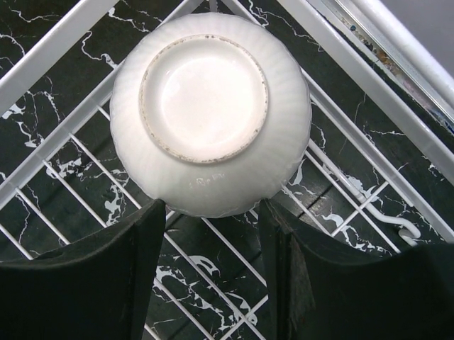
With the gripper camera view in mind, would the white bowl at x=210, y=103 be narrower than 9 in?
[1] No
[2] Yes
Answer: 2
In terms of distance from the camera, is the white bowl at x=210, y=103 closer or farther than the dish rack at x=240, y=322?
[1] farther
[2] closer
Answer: 2
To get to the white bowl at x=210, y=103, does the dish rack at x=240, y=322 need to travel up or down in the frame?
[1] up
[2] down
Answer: 1
